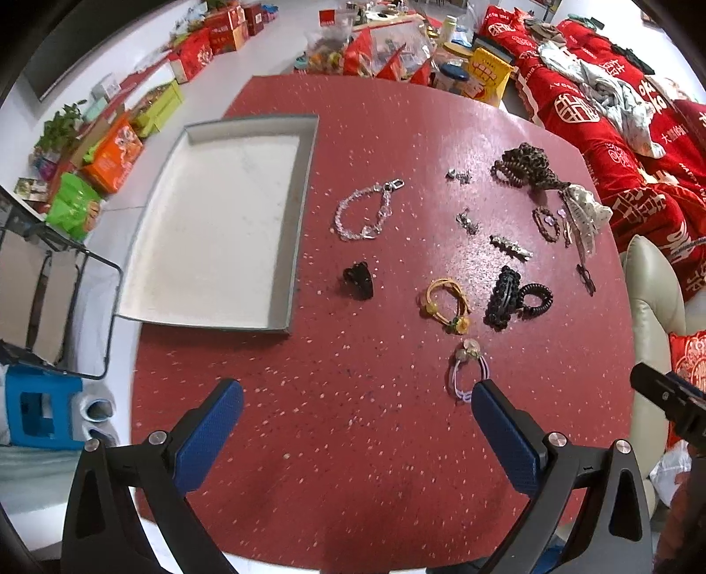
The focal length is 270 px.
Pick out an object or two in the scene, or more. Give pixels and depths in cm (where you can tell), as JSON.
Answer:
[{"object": "red table", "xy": [353, 441], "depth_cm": 23.6}, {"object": "purple hair tie", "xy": [470, 375]}, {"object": "black coil tie", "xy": [535, 300]}, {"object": "leopard scrunchie", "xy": [524, 168], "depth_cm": 32.7}]

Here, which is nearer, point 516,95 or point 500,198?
point 500,198

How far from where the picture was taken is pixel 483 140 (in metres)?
0.367

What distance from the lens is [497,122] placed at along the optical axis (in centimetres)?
39.1

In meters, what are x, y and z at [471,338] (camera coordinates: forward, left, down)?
(0.265, -0.120, 0.038)

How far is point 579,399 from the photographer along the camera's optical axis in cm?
26.0

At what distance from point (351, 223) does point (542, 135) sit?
0.505 metres

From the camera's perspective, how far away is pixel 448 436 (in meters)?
0.242

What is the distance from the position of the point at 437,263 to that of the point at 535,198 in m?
0.234

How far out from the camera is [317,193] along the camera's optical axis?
1.005 ft

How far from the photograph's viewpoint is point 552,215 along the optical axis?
33.0cm

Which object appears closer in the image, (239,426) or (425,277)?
(239,426)

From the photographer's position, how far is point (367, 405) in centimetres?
24.7

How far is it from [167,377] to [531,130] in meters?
0.745

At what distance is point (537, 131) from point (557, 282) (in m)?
0.372

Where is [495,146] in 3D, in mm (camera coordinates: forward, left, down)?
(366, -238, -265)

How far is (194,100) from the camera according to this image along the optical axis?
1.121 meters

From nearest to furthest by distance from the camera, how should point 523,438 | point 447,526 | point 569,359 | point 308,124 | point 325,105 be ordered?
point 523,438
point 447,526
point 569,359
point 308,124
point 325,105
